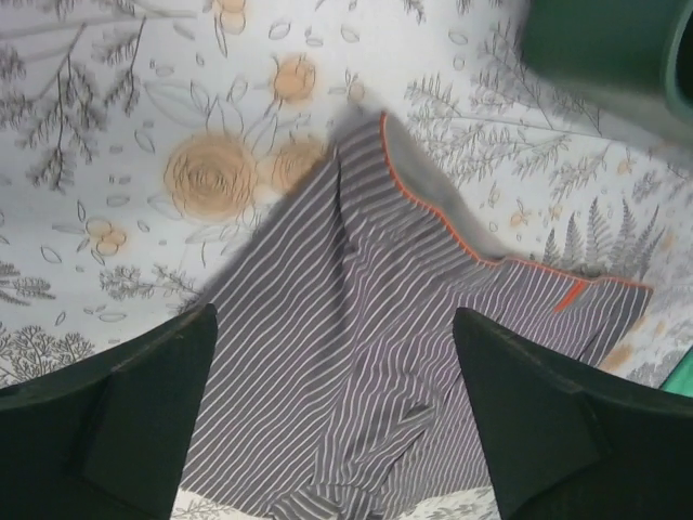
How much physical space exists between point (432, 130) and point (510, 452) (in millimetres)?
163

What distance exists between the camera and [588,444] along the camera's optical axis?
69 mm

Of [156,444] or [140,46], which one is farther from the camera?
[140,46]

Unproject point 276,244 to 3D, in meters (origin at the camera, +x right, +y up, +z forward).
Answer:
(-0.031, 0.010, 0.213)

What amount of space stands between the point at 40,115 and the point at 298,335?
157 millimetres

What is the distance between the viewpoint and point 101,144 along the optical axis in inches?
6.54

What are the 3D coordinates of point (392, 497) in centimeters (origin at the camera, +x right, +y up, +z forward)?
(4.5, -19.5, 35.1)

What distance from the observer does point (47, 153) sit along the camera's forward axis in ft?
0.527

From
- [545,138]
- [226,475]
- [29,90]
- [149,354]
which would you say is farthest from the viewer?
[226,475]

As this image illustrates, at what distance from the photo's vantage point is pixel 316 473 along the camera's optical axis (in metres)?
0.305

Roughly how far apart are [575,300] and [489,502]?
0.827 feet

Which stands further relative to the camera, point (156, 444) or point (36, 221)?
point (36, 221)

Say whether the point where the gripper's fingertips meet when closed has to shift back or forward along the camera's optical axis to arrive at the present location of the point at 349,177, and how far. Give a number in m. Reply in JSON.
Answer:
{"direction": "forward", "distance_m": 0.047}

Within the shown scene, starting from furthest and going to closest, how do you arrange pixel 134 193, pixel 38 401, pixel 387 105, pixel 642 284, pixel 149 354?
pixel 642 284 → pixel 387 105 → pixel 134 193 → pixel 149 354 → pixel 38 401

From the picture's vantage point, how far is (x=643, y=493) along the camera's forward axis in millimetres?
60

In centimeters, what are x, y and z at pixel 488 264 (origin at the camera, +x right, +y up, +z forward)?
(8.7, -0.1, 24.5)

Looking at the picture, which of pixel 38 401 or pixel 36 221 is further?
pixel 36 221

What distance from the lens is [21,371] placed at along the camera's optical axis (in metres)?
0.194

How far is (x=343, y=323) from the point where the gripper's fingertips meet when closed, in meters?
0.105

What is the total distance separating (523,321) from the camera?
0.309 metres

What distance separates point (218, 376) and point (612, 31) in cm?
24.3

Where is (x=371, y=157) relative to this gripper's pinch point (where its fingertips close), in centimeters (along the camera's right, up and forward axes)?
(1.6, 6.5, 3.7)

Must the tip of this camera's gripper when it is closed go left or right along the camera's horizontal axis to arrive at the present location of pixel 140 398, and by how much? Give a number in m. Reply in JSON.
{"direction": "left", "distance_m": 0.041}

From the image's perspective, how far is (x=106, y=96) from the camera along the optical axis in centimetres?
16.0

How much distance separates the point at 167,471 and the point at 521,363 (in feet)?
0.294

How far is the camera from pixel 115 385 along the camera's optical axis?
0.081 metres

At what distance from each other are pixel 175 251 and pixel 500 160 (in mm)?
182
